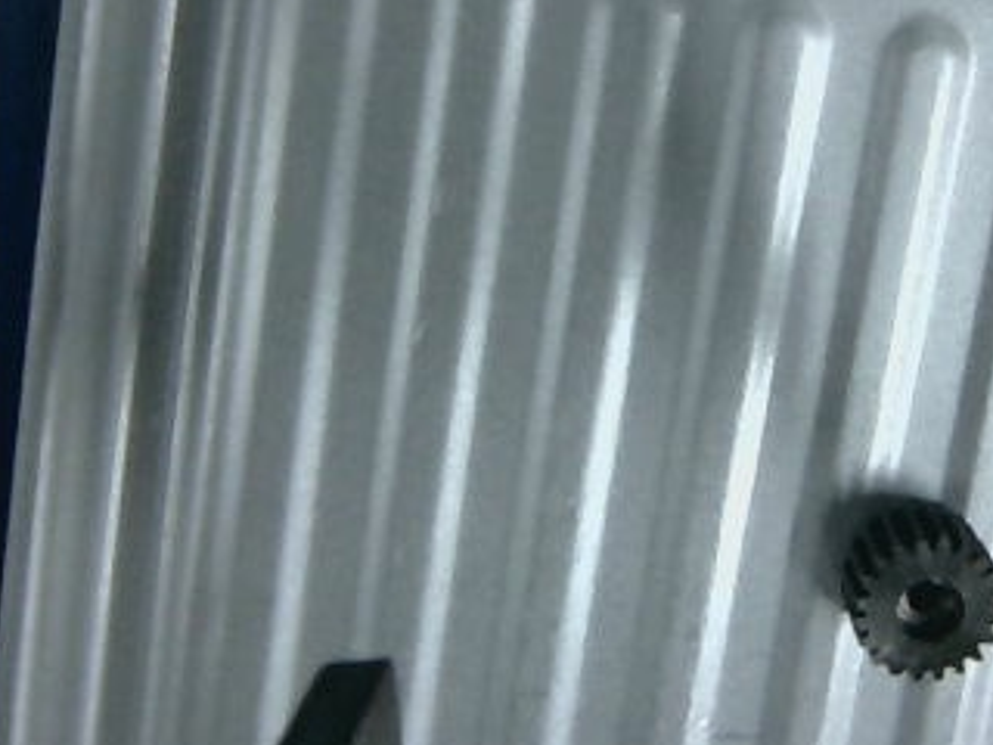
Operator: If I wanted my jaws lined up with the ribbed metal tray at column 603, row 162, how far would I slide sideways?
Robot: Left 2.7 cm.
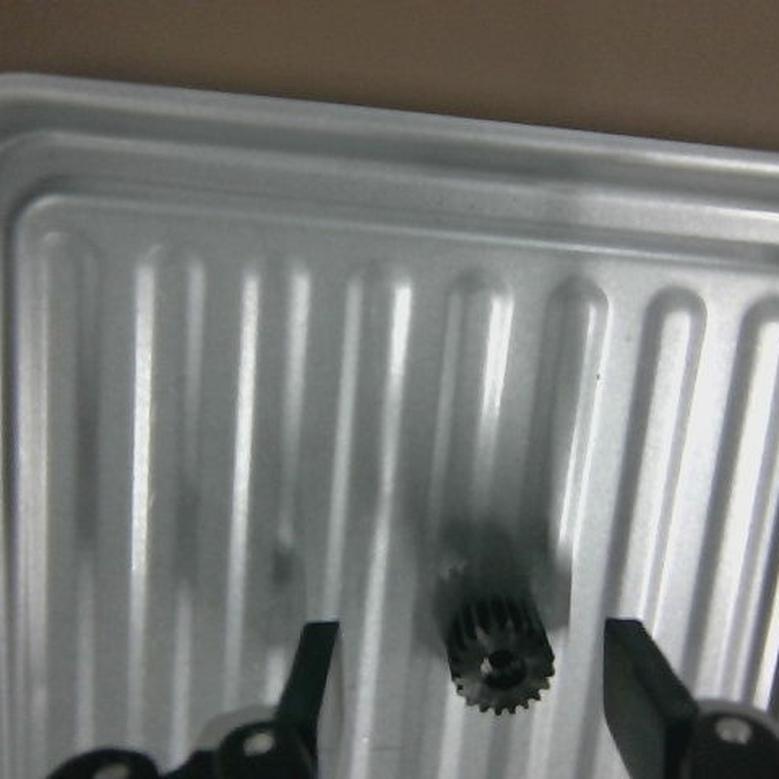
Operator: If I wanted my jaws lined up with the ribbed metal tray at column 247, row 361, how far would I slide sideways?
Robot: Left 4.5 cm.
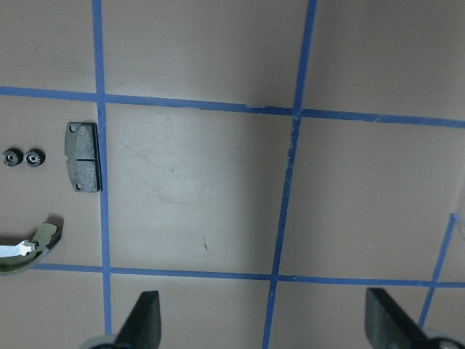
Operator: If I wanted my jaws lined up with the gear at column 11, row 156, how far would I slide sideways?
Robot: Left 29.2 cm.
